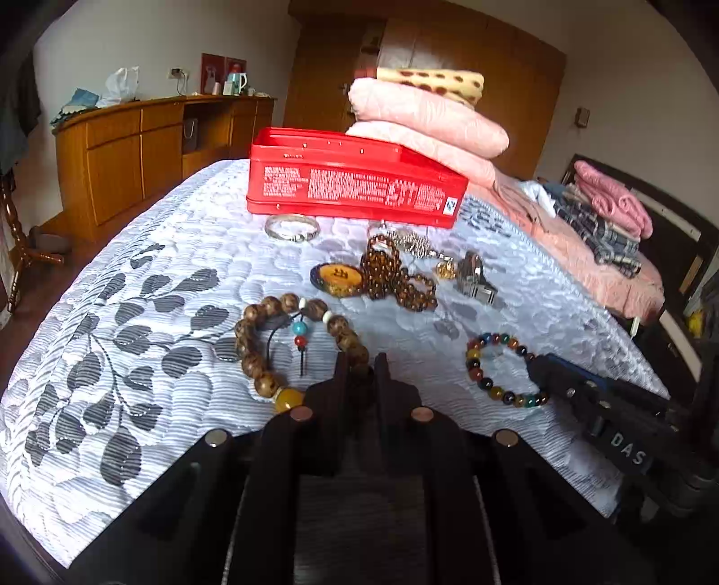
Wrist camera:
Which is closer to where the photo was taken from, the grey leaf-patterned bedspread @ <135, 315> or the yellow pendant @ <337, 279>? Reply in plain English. The grey leaf-patterned bedspread.
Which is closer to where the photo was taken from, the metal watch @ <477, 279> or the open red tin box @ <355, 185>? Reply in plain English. The metal watch.
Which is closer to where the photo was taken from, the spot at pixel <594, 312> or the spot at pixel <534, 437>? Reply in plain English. The spot at pixel <534, 437>.
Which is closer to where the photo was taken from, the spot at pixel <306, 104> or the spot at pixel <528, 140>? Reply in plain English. The spot at pixel <528, 140>.
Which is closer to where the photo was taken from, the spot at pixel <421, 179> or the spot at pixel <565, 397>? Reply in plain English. The spot at pixel <565, 397>.
